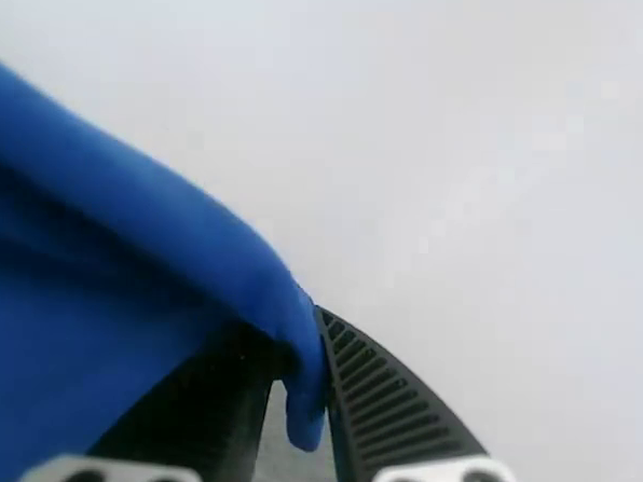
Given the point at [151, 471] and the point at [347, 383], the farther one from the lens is the point at [347, 383].
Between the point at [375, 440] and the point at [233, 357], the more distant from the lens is the point at [233, 357].
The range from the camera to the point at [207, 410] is 9.2 centimeters.
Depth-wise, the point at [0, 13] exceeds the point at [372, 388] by 21.9 centimeters.
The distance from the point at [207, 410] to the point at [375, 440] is 3.1 centimeters.
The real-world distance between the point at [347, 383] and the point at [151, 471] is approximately 4.3 centimeters.
